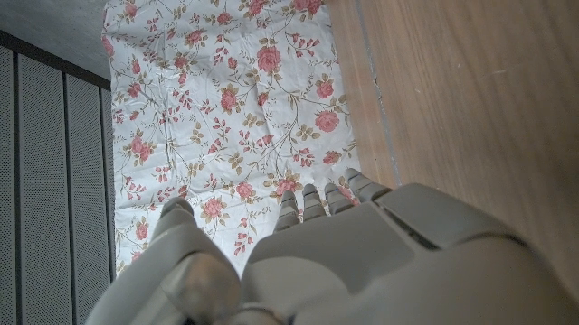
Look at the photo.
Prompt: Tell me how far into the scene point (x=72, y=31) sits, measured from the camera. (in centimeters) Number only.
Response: 109.5

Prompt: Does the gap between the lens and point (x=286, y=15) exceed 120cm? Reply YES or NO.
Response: NO

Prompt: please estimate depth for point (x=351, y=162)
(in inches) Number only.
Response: 21.5

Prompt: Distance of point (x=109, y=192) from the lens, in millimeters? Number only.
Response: 1350

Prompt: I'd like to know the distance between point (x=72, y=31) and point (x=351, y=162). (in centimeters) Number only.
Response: 158.9

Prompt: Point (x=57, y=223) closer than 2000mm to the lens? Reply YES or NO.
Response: YES

